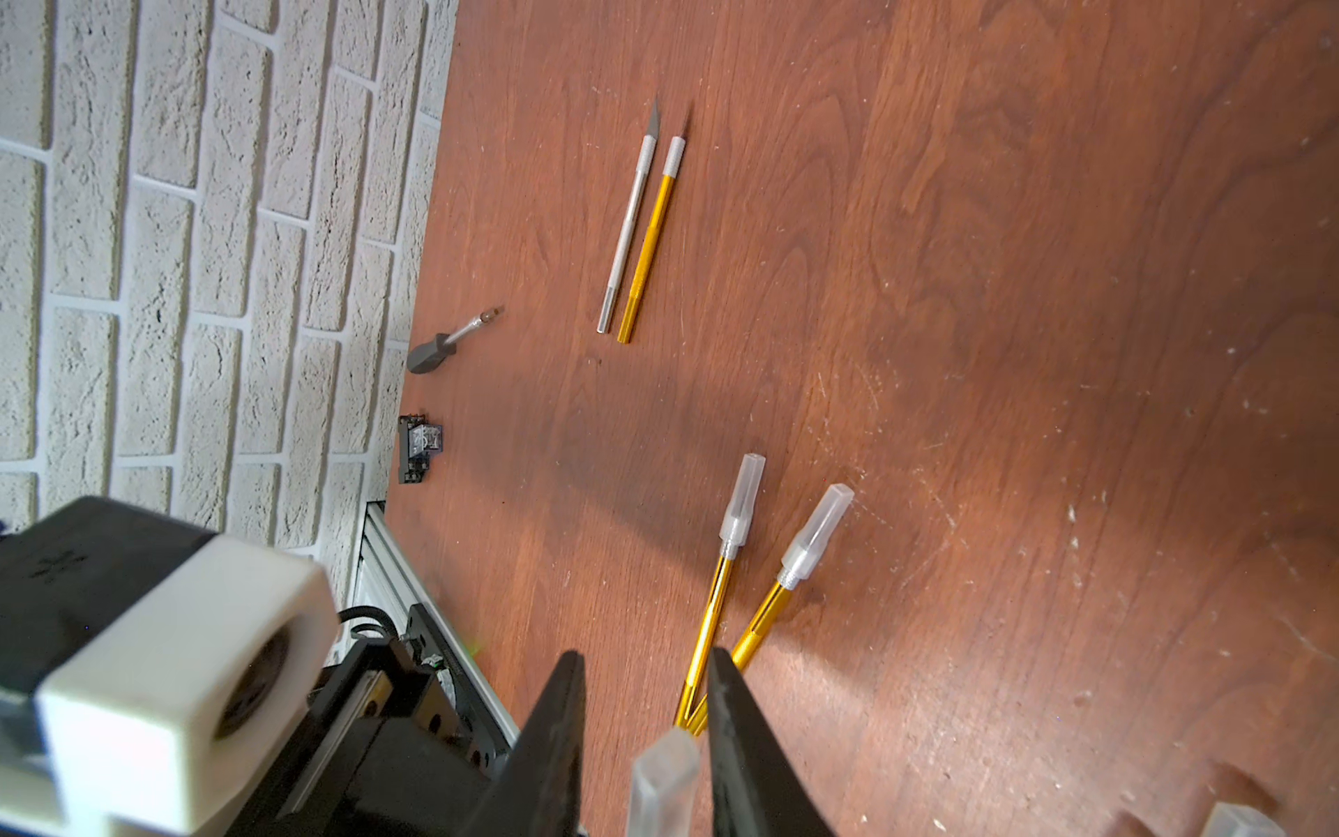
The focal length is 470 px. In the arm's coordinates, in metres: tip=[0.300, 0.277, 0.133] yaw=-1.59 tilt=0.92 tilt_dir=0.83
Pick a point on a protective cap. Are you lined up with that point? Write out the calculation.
Protective cap: pixel (811, 542)
Where the gripper would land, going straight down: (872, 573)
Error right in the image ≈ -0.021 m
Error up in the image ≈ 0.010 m
Image right, in the arm's axes = (cos(yaw), sin(yaw)) = (cos(-1.59), sin(-1.59)) = (-0.019, -1.000)
Image up, in the arm's axes = (-sin(yaw), cos(yaw)) = (1.000, -0.019)
Move = error right × image right + error up × image up = -0.021 × (-0.019, -1.000) + 0.010 × (1.000, -0.019) = (0.010, 0.021) m
Goal = tip + move = (0.300, 0.277) + (0.010, 0.021) = (0.310, 0.298) m
Length of the move = √(0.010² + 0.021²) = 0.023 m
Lined up (within 0.02 m)? 0.023 ≥ 0.02, so no
